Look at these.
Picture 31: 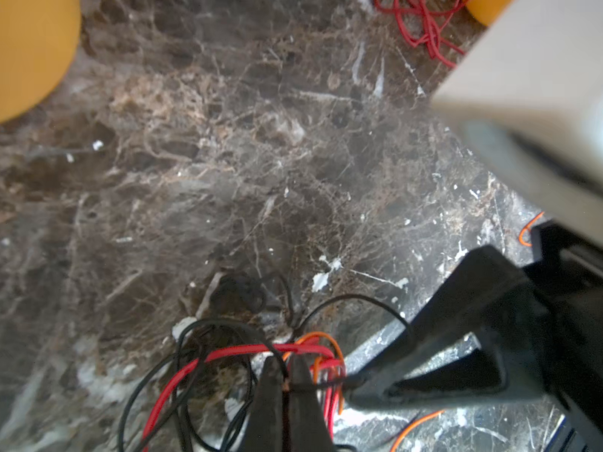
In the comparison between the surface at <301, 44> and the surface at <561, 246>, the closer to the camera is the surface at <561, 246>.
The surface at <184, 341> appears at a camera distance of 9.6 centimetres.
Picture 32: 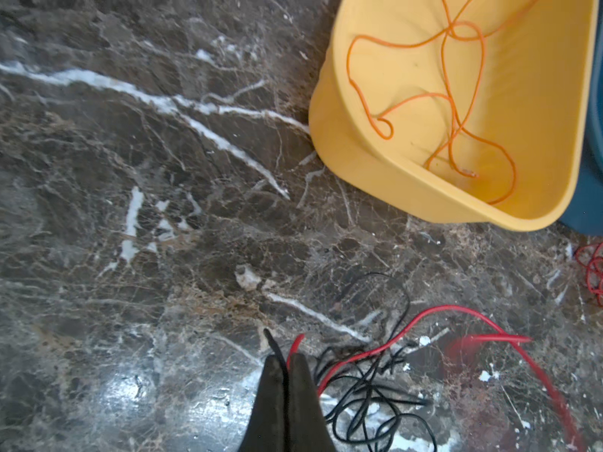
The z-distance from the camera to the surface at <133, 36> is 14.5 centimetres.
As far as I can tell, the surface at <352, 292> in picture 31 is 13.6 centimetres from the camera.
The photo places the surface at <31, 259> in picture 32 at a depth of 12.0 centimetres.
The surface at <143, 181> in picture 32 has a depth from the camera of 14.1 centimetres.
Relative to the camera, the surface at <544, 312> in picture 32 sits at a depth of 23.9 centimetres.
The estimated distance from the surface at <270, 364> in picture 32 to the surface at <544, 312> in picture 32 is 27.3 centimetres.
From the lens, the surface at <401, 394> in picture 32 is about 18.4 centimetres away.
